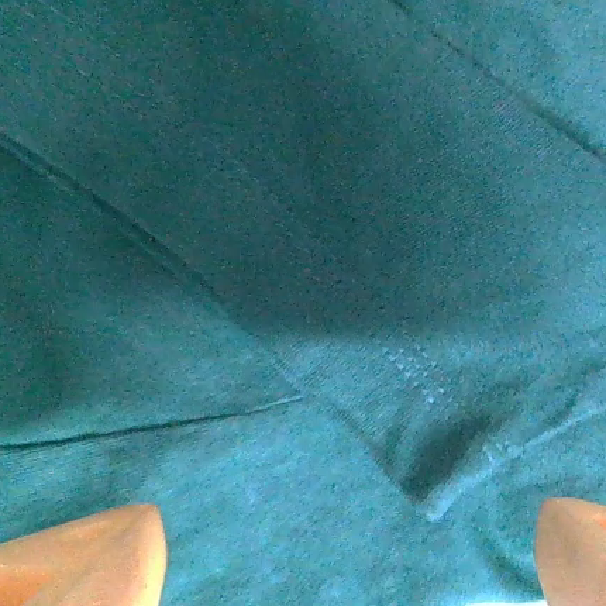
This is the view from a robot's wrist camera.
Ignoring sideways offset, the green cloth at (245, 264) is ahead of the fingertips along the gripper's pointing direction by 40 millimetres.
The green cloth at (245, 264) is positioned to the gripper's left.
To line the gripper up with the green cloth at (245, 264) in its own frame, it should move 22 millimetres left and 33 millimetres up.
